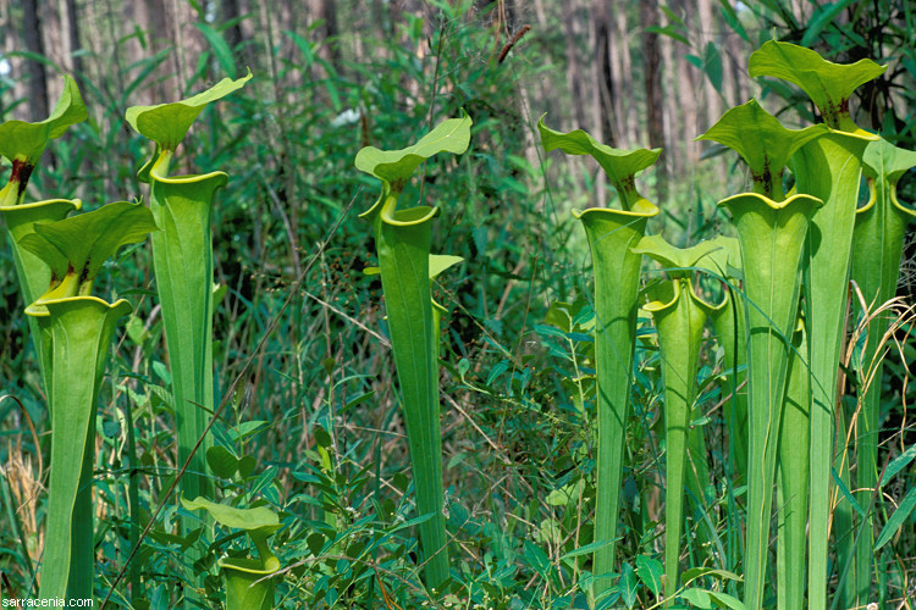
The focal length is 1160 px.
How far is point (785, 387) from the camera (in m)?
1.459
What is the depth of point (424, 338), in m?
1.471
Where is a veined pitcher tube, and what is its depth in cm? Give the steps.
Location: (611, 315)
Edges: (607, 147), (611, 582)
Apparent span = √((611 - 607)² + (582 - 147)²) = 435 px
Actual span ≈ 55.0 cm
Distance from the camera = focal length × actual span / apparent span = 1160 × 55.0 / 435 = 146.7 cm
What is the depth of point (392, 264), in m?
1.465
